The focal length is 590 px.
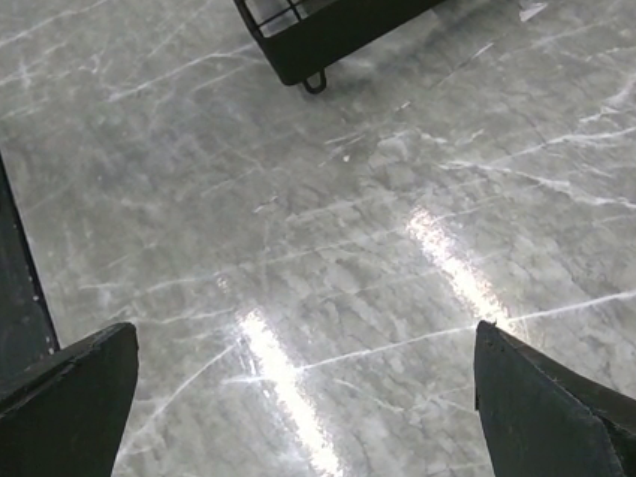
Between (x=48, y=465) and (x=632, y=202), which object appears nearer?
(x=48, y=465)

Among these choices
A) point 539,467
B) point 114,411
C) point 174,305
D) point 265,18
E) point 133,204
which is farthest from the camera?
point 265,18

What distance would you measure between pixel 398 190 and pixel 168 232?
177 mm

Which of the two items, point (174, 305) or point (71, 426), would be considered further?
point (174, 305)

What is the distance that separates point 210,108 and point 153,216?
100 millimetres

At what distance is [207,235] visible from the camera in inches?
17.01

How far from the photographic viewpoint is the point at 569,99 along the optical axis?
0.376 metres

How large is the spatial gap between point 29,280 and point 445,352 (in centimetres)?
33.7

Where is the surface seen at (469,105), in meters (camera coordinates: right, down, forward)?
(0.102, -0.090, 0.400)

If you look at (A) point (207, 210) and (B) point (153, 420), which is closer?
(B) point (153, 420)

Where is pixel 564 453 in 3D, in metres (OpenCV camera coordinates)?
(0.038, 0.034, 0.089)

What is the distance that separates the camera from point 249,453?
0.353 meters

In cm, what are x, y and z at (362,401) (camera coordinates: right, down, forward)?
(2.6, 9.6, 34.2)

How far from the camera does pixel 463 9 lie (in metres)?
0.436

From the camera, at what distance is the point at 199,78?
50.2 cm

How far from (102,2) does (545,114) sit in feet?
1.483

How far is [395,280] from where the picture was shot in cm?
36.6

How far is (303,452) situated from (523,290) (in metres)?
0.160

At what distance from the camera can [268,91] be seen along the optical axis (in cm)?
46.9

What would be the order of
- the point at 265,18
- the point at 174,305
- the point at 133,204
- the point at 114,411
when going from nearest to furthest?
the point at 114,411 < the point at 174,305 < the point at 133,204 < the point at 265,18

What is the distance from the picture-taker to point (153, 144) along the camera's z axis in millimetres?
490

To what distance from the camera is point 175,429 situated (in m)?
0.376

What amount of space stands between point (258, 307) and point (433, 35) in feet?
0.771
